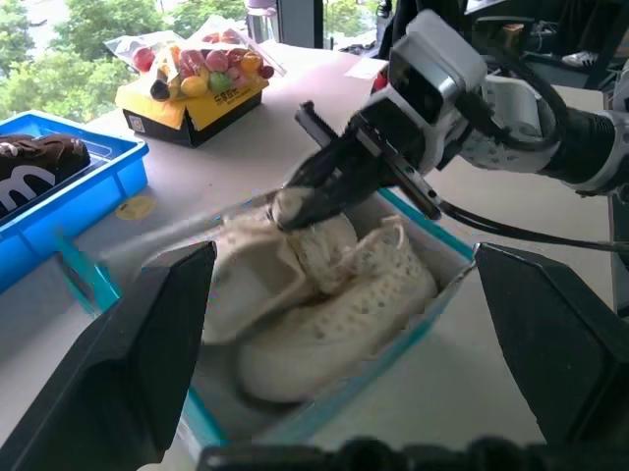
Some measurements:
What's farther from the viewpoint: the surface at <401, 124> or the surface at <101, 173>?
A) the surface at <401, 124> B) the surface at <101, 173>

B

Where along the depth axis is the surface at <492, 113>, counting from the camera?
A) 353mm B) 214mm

B

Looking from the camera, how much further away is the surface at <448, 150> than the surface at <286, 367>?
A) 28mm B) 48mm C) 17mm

B

